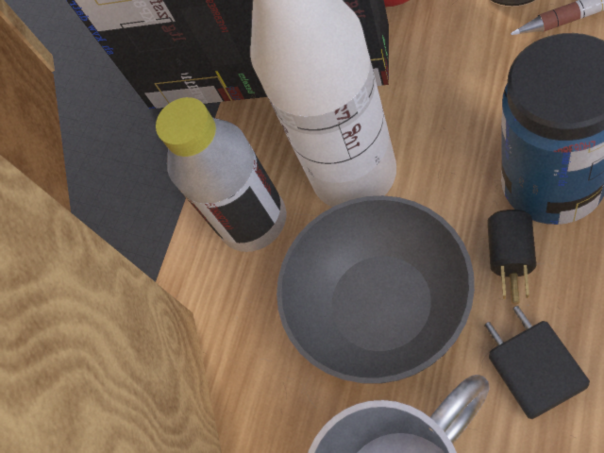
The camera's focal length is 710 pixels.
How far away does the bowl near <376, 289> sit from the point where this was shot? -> about 44.7 cm
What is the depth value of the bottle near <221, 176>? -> about 40.3 cm
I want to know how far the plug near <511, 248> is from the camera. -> about 41.2 cm
